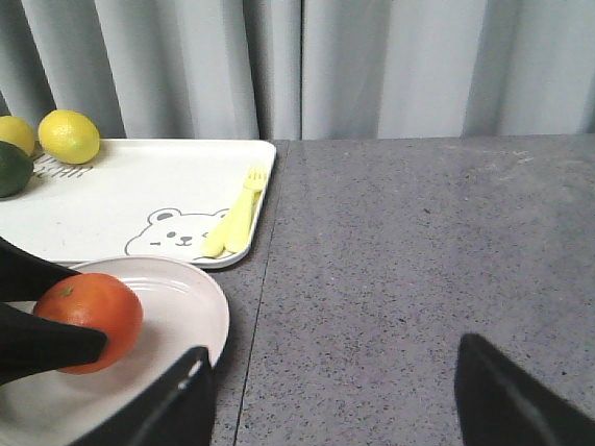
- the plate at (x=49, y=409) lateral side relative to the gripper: Left.
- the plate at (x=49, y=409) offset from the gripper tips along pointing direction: 20.2 centimetres.
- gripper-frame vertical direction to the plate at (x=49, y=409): Down.
